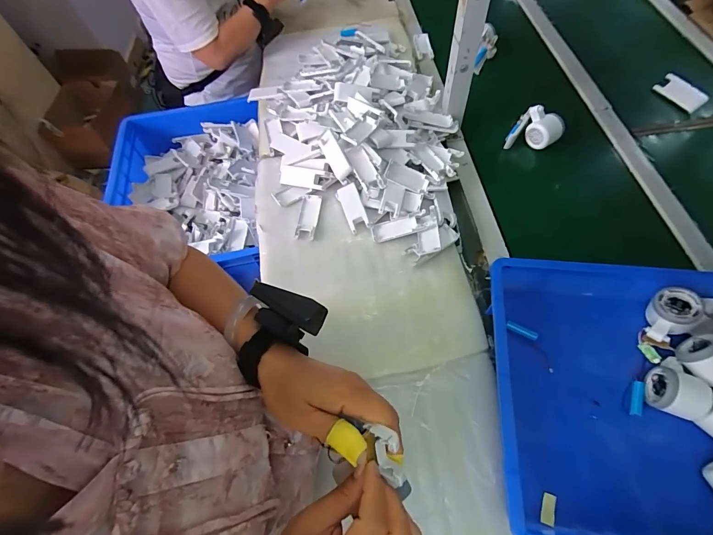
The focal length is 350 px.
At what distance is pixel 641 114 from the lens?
864 mm

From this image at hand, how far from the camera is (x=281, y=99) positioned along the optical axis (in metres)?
0.849

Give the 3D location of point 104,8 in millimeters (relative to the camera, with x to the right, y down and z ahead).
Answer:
(-657, -677, 921)

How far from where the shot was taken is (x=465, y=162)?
73.2 centimetres

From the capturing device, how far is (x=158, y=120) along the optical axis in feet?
3.167

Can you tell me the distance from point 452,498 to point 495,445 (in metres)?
0.093

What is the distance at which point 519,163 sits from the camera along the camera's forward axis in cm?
80.4

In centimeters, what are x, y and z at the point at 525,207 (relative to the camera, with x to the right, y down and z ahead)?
(44.7, -15.9, 93.3)

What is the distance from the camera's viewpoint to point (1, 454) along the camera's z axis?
16.4cm

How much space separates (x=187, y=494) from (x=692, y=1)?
5.032 feet

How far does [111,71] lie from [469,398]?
4.235ft

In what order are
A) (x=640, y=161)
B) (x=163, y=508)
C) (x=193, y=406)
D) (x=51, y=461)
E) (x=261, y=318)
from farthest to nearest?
(x=640, y=161), (x=261, y=318), (x=193, y=406), (x=163, y=508), (x=51, y=461)

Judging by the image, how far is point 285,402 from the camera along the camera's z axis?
27.9 cm

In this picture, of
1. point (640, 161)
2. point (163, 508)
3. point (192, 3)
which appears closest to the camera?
point (163, 508)

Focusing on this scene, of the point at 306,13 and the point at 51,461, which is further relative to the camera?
the point at 306,13

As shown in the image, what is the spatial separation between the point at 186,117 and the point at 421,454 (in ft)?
3.281

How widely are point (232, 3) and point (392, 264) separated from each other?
0.831 metres

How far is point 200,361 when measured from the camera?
0.916ft

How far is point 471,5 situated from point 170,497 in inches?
29.13

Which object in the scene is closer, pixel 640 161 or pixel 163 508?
pixel 163 508

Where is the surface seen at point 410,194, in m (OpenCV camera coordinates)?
(0.102, -0.138, 0.665)

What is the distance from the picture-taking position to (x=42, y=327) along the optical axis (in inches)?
7.85

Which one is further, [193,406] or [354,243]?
[354,243]
